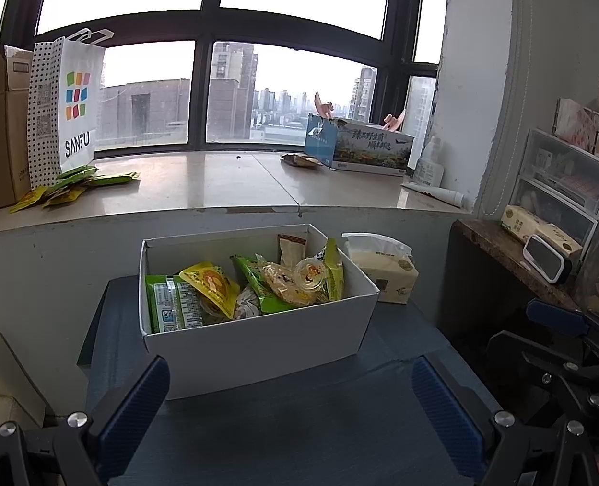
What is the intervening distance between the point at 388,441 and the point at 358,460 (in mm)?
49

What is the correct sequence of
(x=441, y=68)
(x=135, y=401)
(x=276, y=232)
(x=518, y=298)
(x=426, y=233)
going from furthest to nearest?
(x=518, y=298), (x=441, y=68), (x=426, y=233), (x=276, y=232), (x=135, y=401)

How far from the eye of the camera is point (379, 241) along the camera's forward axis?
50.4 centimetres

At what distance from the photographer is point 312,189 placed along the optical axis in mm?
679

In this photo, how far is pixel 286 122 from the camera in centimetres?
105.1

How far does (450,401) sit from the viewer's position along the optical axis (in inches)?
3.01

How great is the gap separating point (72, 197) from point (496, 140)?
1.06 meters

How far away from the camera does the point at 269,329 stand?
12.19 inches

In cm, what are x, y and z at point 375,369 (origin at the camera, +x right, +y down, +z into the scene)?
(11.4, 18.4, 39.6)

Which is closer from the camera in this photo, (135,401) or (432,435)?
(135,401)

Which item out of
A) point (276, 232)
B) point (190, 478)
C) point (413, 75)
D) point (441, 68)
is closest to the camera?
point (190, 478)

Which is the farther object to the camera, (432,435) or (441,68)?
(441,68)

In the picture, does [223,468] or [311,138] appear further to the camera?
[311,138]

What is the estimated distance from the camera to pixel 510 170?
72.1 cm

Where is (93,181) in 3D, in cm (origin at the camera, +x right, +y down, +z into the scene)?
(-46.8, -15.3, 54.5)

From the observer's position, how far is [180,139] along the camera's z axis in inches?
37.16

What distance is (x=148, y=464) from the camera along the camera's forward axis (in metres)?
0.22

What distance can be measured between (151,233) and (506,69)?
0.97 m

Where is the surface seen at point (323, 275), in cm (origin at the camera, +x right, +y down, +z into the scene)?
(3.5, 4.6, 41.8)

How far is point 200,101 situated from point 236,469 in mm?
1004

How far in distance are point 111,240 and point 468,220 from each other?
0.87m

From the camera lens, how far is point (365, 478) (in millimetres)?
244

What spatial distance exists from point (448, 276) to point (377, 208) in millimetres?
418
